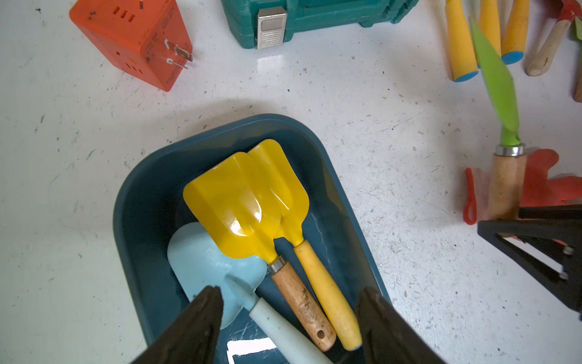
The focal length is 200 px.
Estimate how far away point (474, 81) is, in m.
0.302
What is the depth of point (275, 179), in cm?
19.8
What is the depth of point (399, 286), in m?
0.233
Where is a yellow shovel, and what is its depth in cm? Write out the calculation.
Pixel: (229, 197)
Opposite edges: (211, 168), (328, 349)
Apparent span = sqrt((328 - 211)^2 + (349 - 168)^2) = 216 px
Real span ≈ 18.7 cm
Distance = focal length * real span / apparent span = 200 * 18.7 / 216 = 17.3 cm
